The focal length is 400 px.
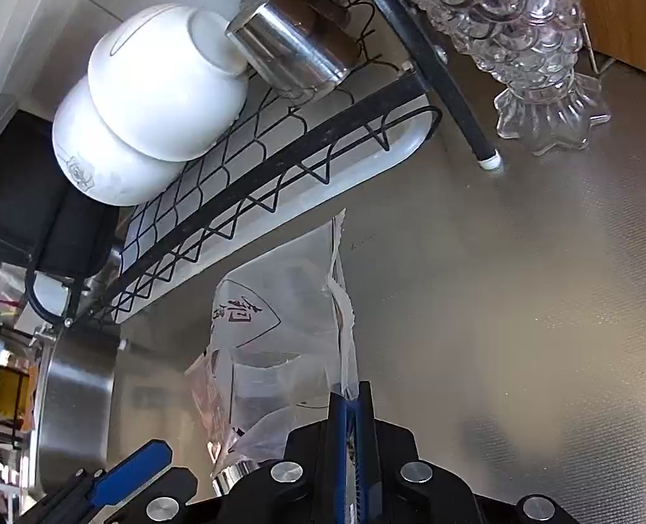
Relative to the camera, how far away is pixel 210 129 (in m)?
0.308

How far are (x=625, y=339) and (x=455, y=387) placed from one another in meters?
0.078

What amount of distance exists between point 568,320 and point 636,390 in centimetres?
4.2

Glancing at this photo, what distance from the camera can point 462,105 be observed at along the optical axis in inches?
6.33

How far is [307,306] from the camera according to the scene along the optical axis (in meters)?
0.131

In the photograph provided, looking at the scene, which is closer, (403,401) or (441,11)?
(441,11)

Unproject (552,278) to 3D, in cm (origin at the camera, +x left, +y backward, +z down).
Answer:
(-9.9, -15.1, 0.5)

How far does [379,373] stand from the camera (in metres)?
0.187

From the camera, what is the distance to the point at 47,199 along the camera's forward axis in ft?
1.257

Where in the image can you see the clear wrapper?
(281, 353)

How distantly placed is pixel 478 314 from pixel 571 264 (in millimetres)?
48

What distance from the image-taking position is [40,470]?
608 millimetres

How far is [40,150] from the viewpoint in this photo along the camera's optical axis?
1.272ft

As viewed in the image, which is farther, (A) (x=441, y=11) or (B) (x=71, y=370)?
(B) (x=71, y=370)

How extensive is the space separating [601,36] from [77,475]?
411 millimetres

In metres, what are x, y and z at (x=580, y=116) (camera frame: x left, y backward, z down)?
(-0.127, -0.158, -0.077)

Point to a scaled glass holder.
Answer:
(519, 0)

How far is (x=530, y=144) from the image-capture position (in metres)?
0.179

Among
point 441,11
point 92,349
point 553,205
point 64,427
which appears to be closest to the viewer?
point 441,11
